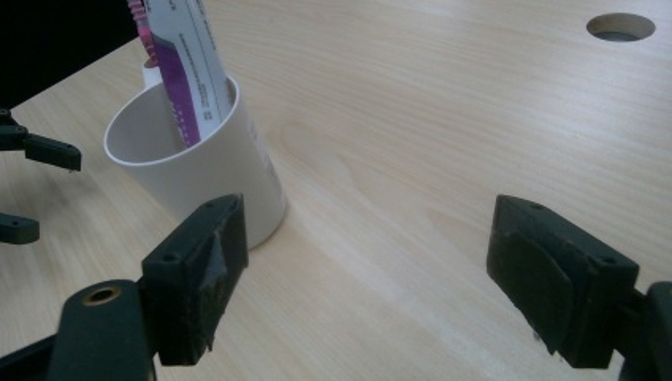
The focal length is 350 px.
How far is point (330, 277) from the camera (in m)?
0.215
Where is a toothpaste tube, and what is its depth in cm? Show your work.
Position in the image: (189, 65)
Endpoints: (162, 74), (218, 56)
Span in pixels = √((218 − 162)² + (74 − 56)²) = 59 px
True span ≈ 3.3 cm
Distance = focal length × true span ÷ span in pixels = 350 × 3.3 ÷ 59 = 19.6 cm
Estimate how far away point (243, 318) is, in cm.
20.9
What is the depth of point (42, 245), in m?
0.282
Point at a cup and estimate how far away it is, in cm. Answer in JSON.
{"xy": [206, 170], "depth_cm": 17.3}
